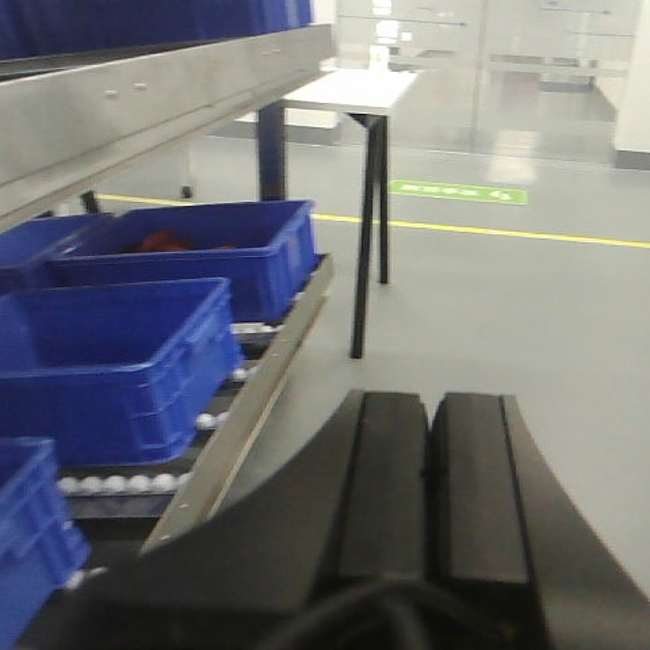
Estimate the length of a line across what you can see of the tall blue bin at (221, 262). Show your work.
True size ≈ 56.1 cm
Endpoints: (53, 268), (316, 259)
Size in pixels = √((316 − 53)² + (268 − 259)²) = 263 px
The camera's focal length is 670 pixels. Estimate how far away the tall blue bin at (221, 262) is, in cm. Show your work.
Depth = focal length × true size / size in pixels = 670 × 56.1 / 263 = 142.9 cm
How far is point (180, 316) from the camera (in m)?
1.211
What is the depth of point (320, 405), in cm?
179.0
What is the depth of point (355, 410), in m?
0.120
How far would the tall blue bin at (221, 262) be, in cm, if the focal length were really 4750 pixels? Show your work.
Depth = focal length × true size / size in pixels = 4750 × 56.1 / 263 = 1013.2 cm
